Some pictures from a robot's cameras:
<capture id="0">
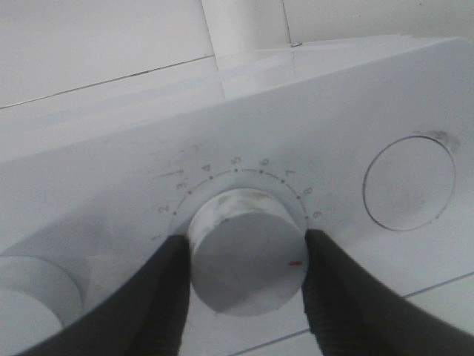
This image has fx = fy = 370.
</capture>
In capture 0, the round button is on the right.
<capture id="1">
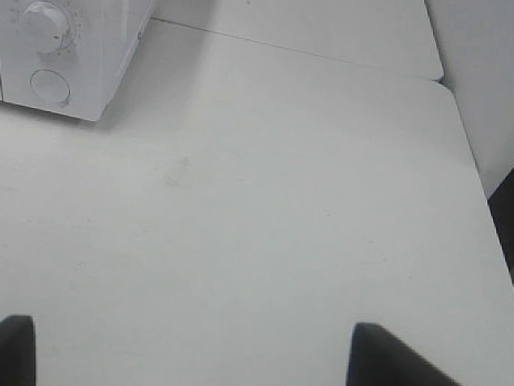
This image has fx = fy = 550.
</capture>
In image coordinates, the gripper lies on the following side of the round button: right.
